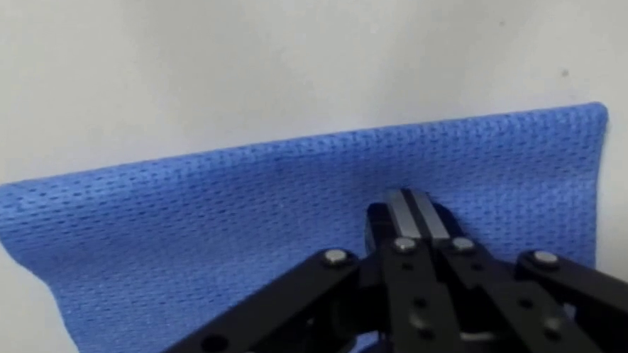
i need the depth for the white counter at (75, 15)
Not visible? Then just say "None".
=> 5.9in
Range to the surface at (397, 41)?
=> 6.2in
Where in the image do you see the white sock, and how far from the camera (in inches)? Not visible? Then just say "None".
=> None
Can you tell me which is farther away, the folded blue cloth at (203, 221) or the surface at (37, 349)? Not visible? Then just say "None".
=> The surface at (37, 349)
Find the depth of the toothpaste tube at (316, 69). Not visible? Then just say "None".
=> None
